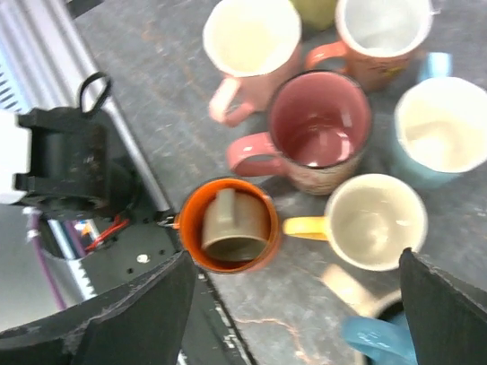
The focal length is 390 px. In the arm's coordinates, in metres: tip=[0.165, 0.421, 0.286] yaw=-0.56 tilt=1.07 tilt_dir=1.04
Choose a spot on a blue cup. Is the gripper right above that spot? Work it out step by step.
Blue cup: pixel (446, 136)
Going straight down, the gripper lands at: (312, 277)
Offset right in the picture ~ 0.126 m
Offset up in the picture ~ 0.127 m
Picture right, in the arm's axes = (cos(yaw), sin(yaw)) = (cos(-0.56), sin(-0.56)) = (0.847, -0.531)
Picture up, in the arm's axes = (-sin(yaw), cos(yaw)) = (0.531, 0.847)
Move = offset right * picture right + offset up * picture up = 0.126 * (0.847, -0.531) + 0.127 * (0.531, 0.847) = (0.174, 0.041) m
Target = tip + move = (0.165, 0.421) + (0.174, 0.041) = (0.339, 0.462) m
Length of the move = sqrt(0.174**2 + 0.041**2) = 0.179 m
Lined up (within 0.02 m)? 0.179 >= 0.02, so no
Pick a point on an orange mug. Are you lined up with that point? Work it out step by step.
Orange mug: pixel (382, 27)
Going straight down, the gripper lands at: (312, 277)
Offset right in the picture ~ 0.067 m
Offset up in the picture ~ 0.221 m
Picture right, in the arm's axes = (cos(yaw), sin(yaw)) = (cos(-0.56), sin(-0.56)) = (0.847, -0.531)
Picture up, in the arm's axes = (-sin(yaw), cos(yaw)) = (0.531, 0.847)
Move = offset right * picture right + offset up * picture up = 0.067 * (0.847, -0.531) + 0.221 * (0.531, 0.847) = (0.174, 0.152) m
Target = tip + move = (0.165, 0.421) + (0.174, 0.152) = (0.339, 0.573) m
Length of the move = sqrt(0.174**2 + 0.152**2) = 0.231 m
Lined up (within 0.02 m)? 0.231 >= 0.02, so no
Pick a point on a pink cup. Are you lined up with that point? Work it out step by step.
Pink cup: pixel (314, 139)
Going straight down, the gripper lands at: (312, 277)
Offset right in the picture ~ 0.003 m
Offset up in the picture ~ 0.150 m
Picture right, in the arm's axes = (cos(yaw), sin(yaw)) = (cos(-0.56), sin(-0.56)) = (0.847, -0.531)
Picture up, in the arm's axes = (-sin(yaw), cos(yaw)) = (0.531, 0.847)
Move = offset right * picture right + offset up * picture up = 0.003 * (0.847, -0.531) + 0.150 * (0.531, 0.847) = (0.082, 0.125) m
Target = tip + move = (0.165, 0.421) + (0.082, 0.125) = (0.247, 0.546) m
Length of the move = sqrt(0.082**2 + 0.125**2) = 0.149 m
Lined up (within 0.02 m)? 0.149 >= 0.02, so no
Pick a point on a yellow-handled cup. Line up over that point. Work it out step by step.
Yellow-handled cup: pixel (372, 223)
Going straight down, the gripper lands at: (312, 277)
Offset right in the picture ~ 0.064 m
Offset up in the picture ~ 0.056 m
Picture right, in the arm's axes = (cos(yaw), sin(yaw)) = (cos(-0.56), sin(-0.56)) = (0.847, -0.531)
Picture up, in the arm's axes = (-sin(yaw), cos(yaw)) = (0.531, 0.847)
Move = offset right * picture right + offset up * picture up = 0.064 * (0.847, -0.531) + 0.056 * (0.531, 0.847) = (0.084, 0.013) m
Target = tip + move = (0.165, 0.421) + (0.084, 0.013) = (0.249, 0.434) m
Length of the move = sqrt(0.084**2 + 0.013**2) = 0.085 m
Lined up before moving (within 0.02 m)? 0.085 >= 0.02, so no
